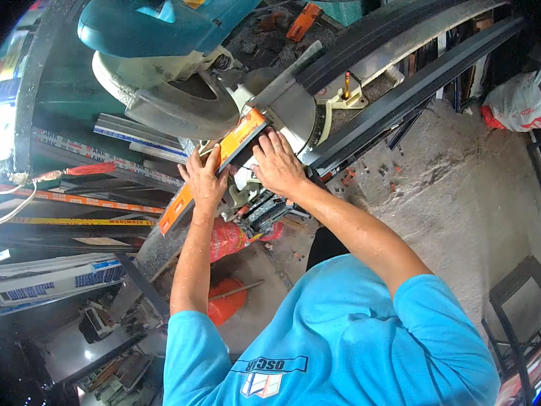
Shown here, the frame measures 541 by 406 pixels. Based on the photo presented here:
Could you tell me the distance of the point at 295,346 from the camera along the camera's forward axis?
24.2cm

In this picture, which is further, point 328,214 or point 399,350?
point 328,214

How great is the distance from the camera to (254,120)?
0.442m

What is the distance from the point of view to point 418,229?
105.5 cm

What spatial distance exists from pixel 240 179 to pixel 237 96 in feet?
0.729

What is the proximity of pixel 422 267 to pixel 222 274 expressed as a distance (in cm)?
131.1

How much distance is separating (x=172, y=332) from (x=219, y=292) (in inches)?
44.96

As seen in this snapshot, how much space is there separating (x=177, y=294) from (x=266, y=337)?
179 millimetres

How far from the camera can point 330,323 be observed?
0.916ft

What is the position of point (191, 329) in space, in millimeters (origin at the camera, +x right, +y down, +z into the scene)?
(-126, 197, 267)

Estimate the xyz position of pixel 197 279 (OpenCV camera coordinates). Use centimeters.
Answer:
(-14.1, 14.6, 36.4)

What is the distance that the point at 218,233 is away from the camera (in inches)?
40.83

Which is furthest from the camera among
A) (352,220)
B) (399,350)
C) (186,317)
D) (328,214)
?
(328,214)

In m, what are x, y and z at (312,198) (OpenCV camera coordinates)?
(0.082, -0.010, 0.403)

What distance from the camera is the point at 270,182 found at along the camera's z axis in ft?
1.484

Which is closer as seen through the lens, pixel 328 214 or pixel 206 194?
pixel 328 214

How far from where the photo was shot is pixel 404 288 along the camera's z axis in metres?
0.226

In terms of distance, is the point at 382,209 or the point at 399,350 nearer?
the point at 399,350

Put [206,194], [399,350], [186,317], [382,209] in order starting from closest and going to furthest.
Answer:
1. [399,350]
2. [186,317]
3. [206,194]
4. [382,209]

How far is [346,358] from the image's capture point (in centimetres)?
19.3

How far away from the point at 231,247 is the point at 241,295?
57.8 cm

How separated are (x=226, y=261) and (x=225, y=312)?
371mm

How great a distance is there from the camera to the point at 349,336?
9.12 inches
